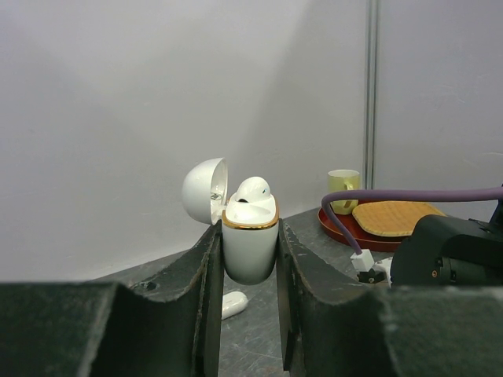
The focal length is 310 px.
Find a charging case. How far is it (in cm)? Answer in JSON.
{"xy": [248, 223], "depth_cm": 11.3}
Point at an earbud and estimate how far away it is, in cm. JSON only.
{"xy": [254, 190], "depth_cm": 13.5}
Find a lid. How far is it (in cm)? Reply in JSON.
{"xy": [205, 184], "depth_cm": 11.6}
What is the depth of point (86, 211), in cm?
64.1
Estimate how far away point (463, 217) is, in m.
0.793
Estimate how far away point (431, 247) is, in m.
0.202
